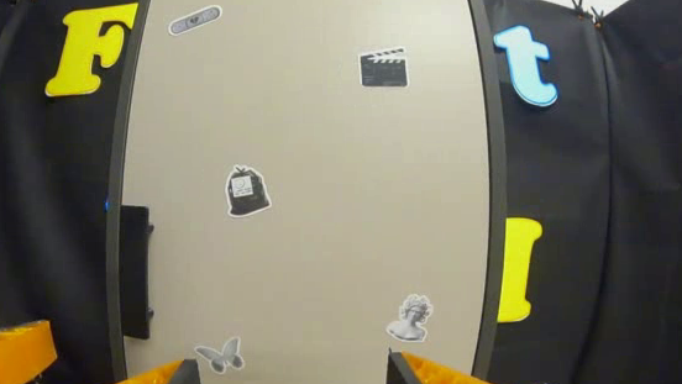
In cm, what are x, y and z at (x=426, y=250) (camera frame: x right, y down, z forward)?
(7.2, 5.4, 31.8)

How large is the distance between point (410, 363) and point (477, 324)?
20.2 cm

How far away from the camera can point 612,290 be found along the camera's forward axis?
2.553 feet

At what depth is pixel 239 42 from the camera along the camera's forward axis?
1.140ft

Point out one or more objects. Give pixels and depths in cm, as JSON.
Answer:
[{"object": "handle", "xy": [135, 273], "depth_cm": 31.2}, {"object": "shut cabinet door", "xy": [303, 221], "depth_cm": 33.0}]

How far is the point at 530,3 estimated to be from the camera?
87.4 centimetres

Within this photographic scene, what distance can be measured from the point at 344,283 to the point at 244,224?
0.104 metres

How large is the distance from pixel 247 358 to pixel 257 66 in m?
0.308

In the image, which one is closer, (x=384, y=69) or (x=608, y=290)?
(x=384, y=69)

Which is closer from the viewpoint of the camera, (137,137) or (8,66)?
(137,137)

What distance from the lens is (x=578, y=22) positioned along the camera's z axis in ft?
2.874

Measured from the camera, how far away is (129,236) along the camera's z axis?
1.030 feet

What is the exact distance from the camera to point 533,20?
869 millimetres

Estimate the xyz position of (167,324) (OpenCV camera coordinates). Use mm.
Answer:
(-162, 146, 332)

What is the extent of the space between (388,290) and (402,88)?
19.5cm

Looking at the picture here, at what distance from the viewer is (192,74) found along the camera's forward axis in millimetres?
349

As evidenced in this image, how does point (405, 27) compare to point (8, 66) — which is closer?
point (405, 27)

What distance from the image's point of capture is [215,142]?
1.123 ft
